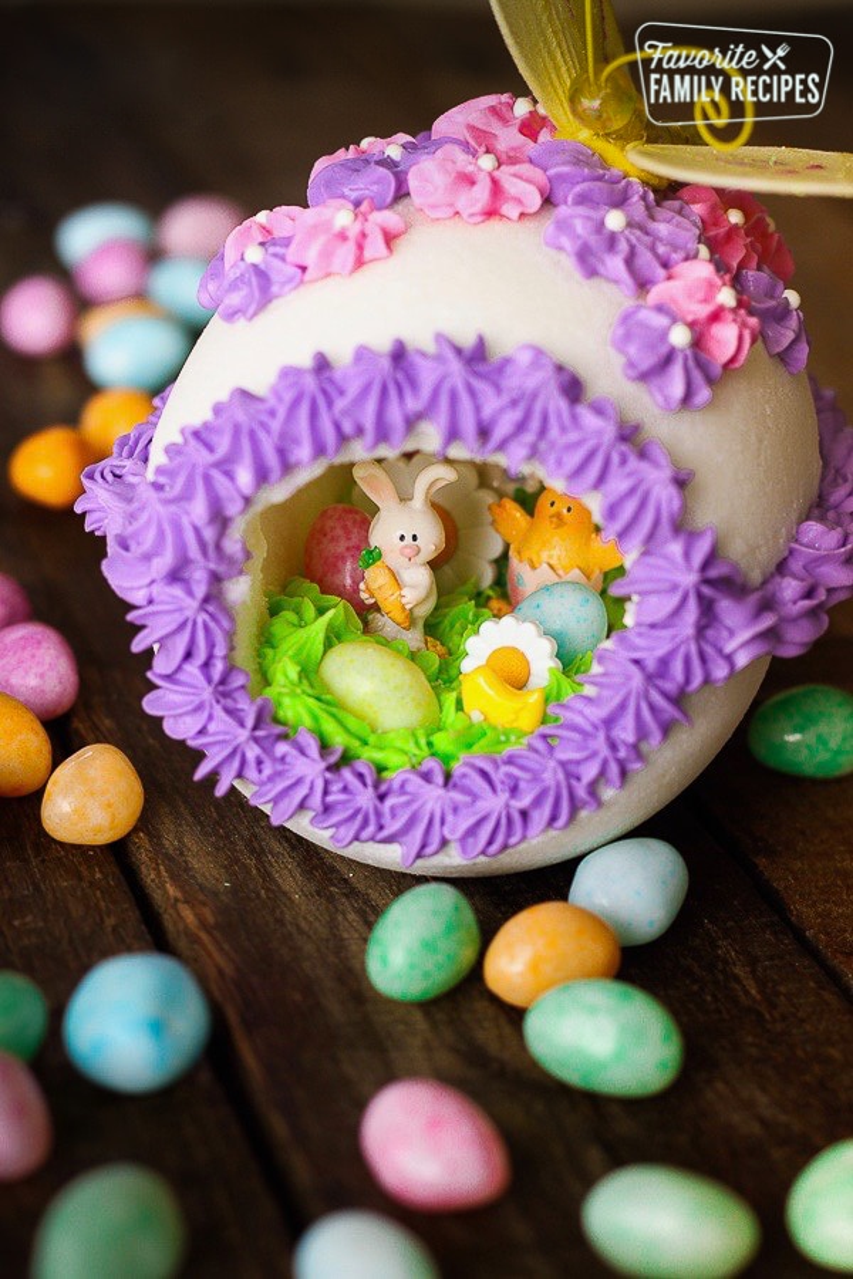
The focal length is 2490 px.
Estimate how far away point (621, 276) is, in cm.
30.8
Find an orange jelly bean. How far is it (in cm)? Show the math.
Location: (549, 951)
Edges: (484, 972), (613, 932)
Span in pixels = sqrt((613 - 484)**2 + (972 - 932)**2) = 135 px
Real span ~ 1.7 cm
Distance = focal length * real span / span in pixels = 2490 * 1.7 / 135 = 31.4 cm
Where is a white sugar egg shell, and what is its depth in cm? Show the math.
Location: (575, 336)
Edges: (290, 296), (768, 660)
Span in pixels = sqrt((768 - 290)**2 + (660 - 296)**2) = 601 px
Real span ~ 7.5 cm
Distance = focal length * real span / span in pixels = 2490 * 7.5 / 601 = 31.1 cm
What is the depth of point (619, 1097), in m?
0.301
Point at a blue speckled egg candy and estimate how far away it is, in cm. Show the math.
Location: (137, 1022)
Edges: (70, 1056), (201, 989)
Span in pixels = sqrt((201 - 70)**2 + (1056 - 989)**2) = 147 px
Real span ~ 1.7 cm
Distance = focal length * real span / span in pixels = 2490 * 1.7 / 147 = 28.8 cm
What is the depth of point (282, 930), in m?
0.327
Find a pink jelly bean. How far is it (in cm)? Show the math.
Location: (432, 1147)
Edges: (368, 1106), (503, 1191)
Span in pixels = sqrt((503 - 368)**2 + (1191 - 1106)**2) = 160 px
Real span ~ 1.8 cm
Distance = focal length * real span / span in pixels = 2490 * 1.8 / 160 = 28.0 cm
